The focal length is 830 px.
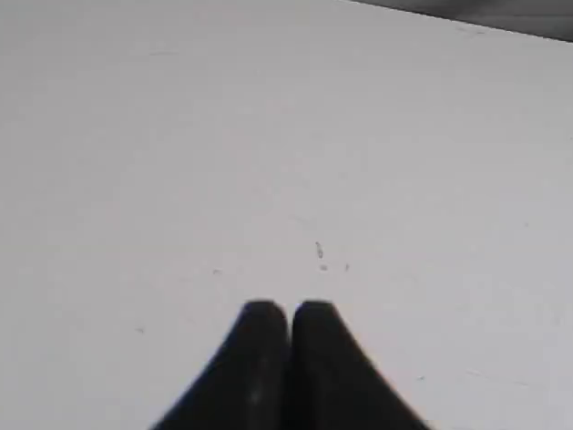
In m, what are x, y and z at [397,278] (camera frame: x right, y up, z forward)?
(0.051, -0.029, 0.387)

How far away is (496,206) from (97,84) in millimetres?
235

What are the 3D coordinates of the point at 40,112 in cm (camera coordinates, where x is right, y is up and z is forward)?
(-13.3, 5.6, 45.0)

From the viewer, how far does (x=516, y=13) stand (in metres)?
1.194

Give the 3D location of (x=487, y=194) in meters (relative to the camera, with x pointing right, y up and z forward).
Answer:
(0.109, 0.011, 0.451)

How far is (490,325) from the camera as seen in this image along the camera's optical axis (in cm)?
37.2

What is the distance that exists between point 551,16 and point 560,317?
918 millimetres

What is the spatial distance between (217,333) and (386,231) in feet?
0.363

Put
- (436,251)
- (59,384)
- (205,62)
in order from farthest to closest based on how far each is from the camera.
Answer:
(205,62), (436,251), (59,384)

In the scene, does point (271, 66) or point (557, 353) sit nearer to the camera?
point (557, 353)

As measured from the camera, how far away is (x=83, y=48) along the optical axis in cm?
51.1

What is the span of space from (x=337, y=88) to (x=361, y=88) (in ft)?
0.052

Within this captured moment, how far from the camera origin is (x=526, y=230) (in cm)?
43.0

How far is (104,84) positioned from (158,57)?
0.049m

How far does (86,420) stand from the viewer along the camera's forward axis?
30.4 centimetres

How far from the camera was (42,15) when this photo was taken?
53.8 cm

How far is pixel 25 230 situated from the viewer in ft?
1.234

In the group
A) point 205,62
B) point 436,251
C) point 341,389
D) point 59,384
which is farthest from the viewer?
point 205,62

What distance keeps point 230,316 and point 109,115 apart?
0.161 m

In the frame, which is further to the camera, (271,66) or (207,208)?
(271,66)

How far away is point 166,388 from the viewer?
320 millimetres

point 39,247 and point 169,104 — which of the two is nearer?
point 39,247

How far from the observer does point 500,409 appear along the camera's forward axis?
13.24 inches
